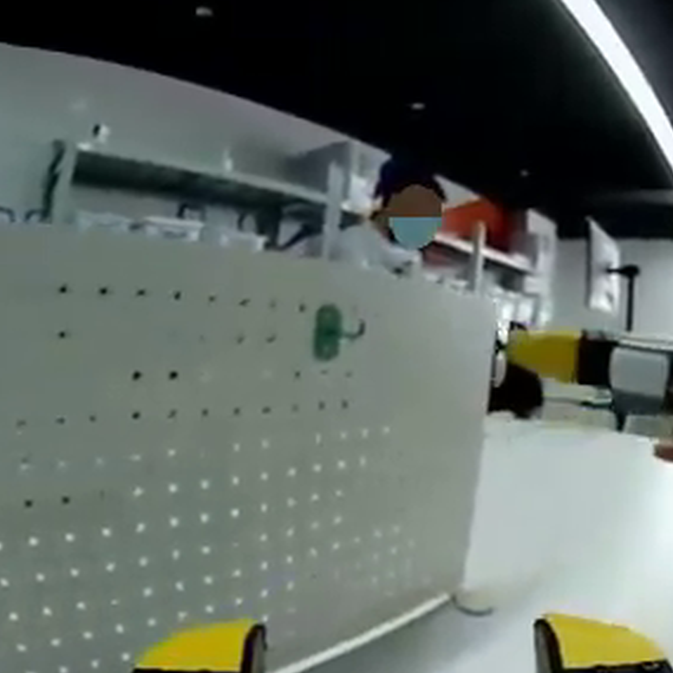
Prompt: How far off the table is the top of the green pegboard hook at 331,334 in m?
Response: Approx. 0.330 m

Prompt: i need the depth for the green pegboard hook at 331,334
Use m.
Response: Approx. 0.400 m

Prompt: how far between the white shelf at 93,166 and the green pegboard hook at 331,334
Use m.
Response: Approx. 2.263 m

